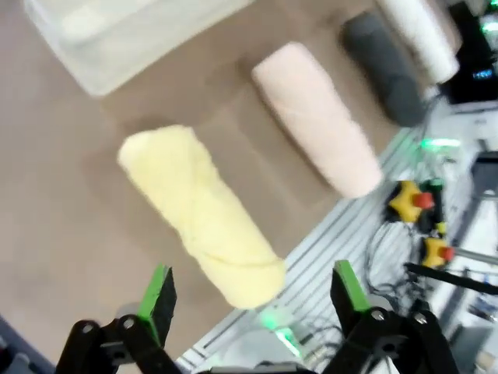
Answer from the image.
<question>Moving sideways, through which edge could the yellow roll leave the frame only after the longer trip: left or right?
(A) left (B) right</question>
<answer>B</answer>
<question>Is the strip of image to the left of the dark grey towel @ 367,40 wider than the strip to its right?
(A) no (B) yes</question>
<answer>B</answer>
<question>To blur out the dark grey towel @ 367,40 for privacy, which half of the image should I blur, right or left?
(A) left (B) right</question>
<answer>B</answer>
